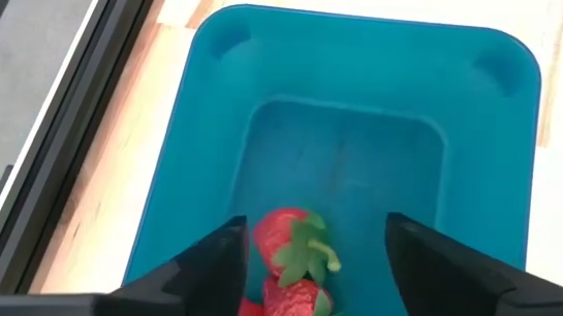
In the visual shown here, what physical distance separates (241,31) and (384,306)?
0.467 ft

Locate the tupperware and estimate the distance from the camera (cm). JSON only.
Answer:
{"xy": [364, 105], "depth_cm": 18.1}

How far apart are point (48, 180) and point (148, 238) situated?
10.6cm

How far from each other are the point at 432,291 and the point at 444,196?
4.03 inches

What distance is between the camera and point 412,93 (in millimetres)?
162

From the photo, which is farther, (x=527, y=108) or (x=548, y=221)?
(x=548, y=221)

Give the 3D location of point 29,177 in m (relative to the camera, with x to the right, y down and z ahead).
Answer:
(-0.140, 0.011, 0.184)

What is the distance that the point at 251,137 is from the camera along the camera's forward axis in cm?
18.9

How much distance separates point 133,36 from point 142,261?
0.521 feet

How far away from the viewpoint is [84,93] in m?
0.196

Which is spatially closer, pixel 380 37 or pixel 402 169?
pixel 380 37

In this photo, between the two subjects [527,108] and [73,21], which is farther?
[73,21]

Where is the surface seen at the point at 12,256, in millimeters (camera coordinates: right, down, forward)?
(-142, 52, 175)

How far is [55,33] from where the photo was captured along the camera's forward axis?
1.300 m

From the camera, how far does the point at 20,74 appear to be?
127.7 cm

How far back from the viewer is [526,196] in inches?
4.23

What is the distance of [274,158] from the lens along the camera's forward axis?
0.606 ft

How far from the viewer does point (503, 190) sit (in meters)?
0.121
